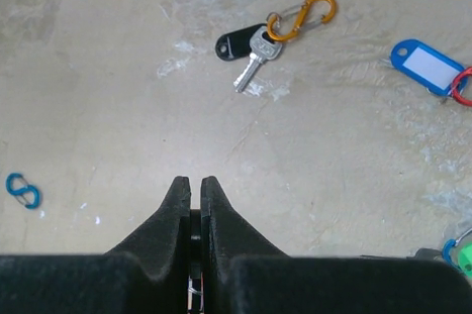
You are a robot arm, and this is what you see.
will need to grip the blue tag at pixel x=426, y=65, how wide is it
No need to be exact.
It's about 22 mm across.

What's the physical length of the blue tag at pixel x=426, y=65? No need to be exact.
About 41 mm, I think.

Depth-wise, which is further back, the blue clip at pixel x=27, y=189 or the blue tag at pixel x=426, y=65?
It would be the blue clip.

